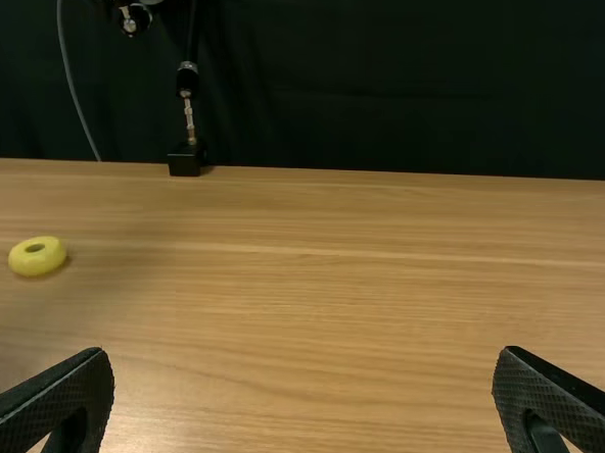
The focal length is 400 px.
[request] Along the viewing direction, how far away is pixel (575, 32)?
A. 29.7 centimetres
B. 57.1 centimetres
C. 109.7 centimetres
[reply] B. 57.1 centimetres
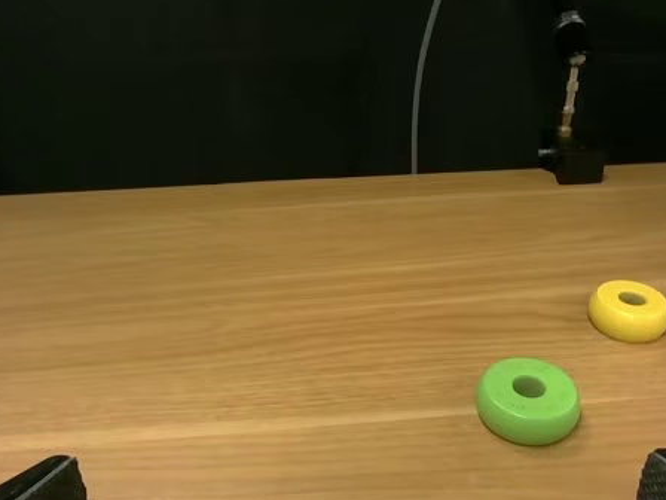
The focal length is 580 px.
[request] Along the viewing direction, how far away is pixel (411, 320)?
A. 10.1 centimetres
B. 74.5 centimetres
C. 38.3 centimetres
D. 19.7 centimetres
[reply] C. 38.3 centimetres
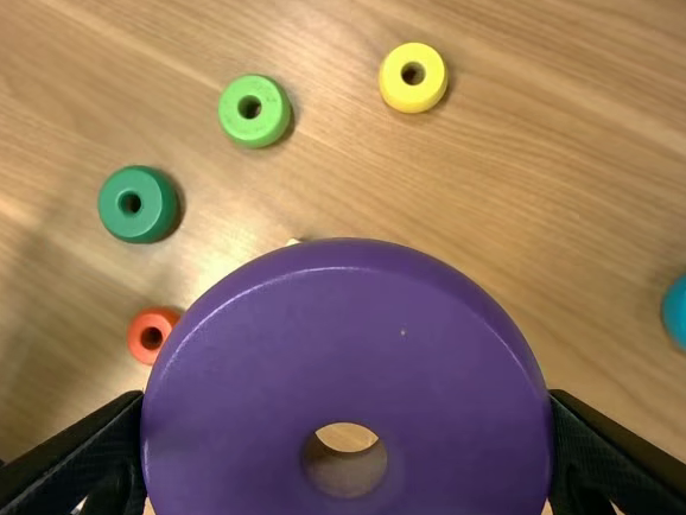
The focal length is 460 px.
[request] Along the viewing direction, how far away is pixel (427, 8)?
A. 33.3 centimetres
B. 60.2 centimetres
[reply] A. 33.3 centimetres
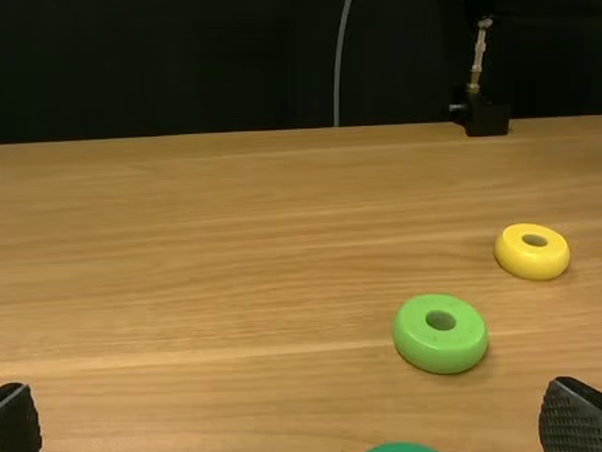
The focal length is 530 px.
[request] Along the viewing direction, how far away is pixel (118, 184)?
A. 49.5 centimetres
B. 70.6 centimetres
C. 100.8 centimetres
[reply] A. 49.5 centimetres
